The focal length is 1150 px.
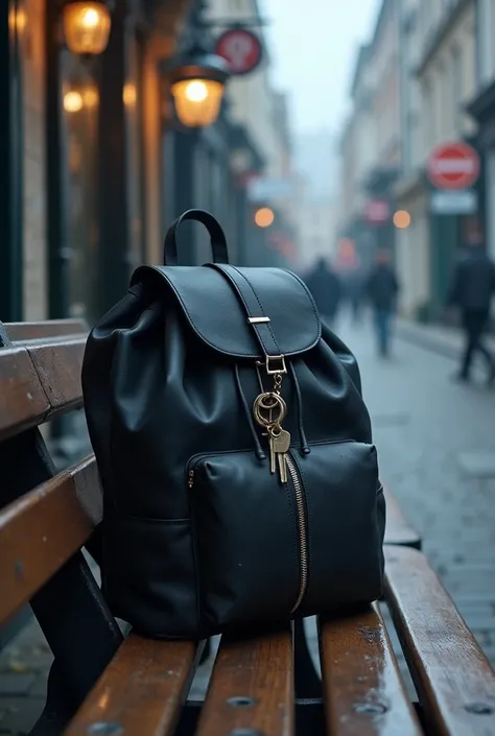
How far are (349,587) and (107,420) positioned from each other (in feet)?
1.79

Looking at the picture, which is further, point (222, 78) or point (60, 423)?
point (222, 78)

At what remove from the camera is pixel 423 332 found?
27.3 meters

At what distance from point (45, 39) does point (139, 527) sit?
5.60m

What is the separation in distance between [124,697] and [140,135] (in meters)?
9.45

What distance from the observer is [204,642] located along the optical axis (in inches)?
83.7

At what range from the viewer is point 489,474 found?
23.6 ft

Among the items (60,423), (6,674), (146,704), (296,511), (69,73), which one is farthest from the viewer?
(69,73)

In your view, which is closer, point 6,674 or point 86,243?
point 6,674

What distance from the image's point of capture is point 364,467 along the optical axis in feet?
7.04

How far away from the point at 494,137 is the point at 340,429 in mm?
20811

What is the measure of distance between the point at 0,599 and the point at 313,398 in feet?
2.47

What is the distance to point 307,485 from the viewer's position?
6.71 feet

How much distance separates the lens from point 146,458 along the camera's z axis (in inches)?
77.8

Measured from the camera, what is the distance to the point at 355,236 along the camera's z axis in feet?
259

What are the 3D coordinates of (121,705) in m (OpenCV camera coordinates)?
(-0.19, 0.50, 1.69)

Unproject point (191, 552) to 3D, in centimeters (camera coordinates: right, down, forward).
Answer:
(-10, 32, 199)

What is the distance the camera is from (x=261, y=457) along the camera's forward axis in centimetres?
201

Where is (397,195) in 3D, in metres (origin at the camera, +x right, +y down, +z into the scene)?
(5.31, -6.10, 40.59)

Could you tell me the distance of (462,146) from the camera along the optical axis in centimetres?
2084

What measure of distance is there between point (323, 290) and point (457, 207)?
15.1 ft

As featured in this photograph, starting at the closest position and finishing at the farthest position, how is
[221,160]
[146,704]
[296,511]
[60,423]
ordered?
[146,704] → [296,511] → [60,423] → [221,160]
